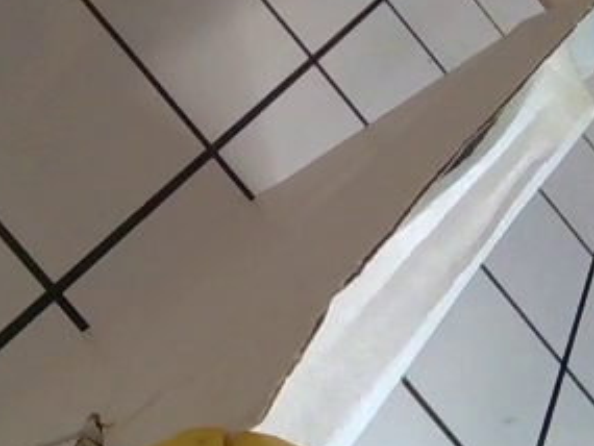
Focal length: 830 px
How far apart are point (344, 7) and point (455, 357) in real space, point to point? No need to be exact.
approx. 19cm
For point (344, 7) and point (76, 55), which is farther from the camera?
point (344, 7)
quick check: point (474, 357) or point (432, 255) closer to cam?
point (432, 255)
Range to point (459, 326)? No need to be exact.
approx. 39cm
Calculate the distance from point (432, 255) to point (76, 55). No need to be exact.
approx. 20cm
depth from camera for point (455, 357)
No need to be exact.
approx. 38cm
